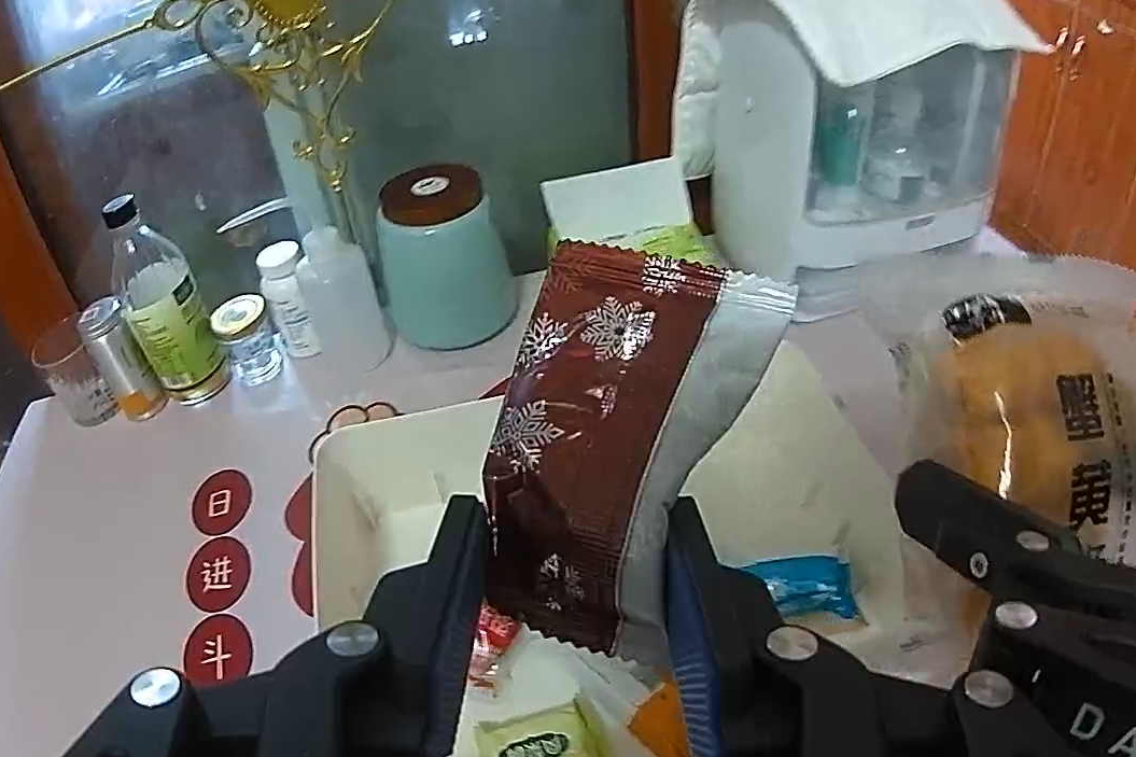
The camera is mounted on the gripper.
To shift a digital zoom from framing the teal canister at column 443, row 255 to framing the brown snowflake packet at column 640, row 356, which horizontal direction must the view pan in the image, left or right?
right

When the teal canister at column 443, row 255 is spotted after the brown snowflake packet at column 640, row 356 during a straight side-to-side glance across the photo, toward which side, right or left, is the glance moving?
left

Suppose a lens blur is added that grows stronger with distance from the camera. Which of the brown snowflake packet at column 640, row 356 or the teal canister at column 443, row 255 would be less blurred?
the brown snowflake packet

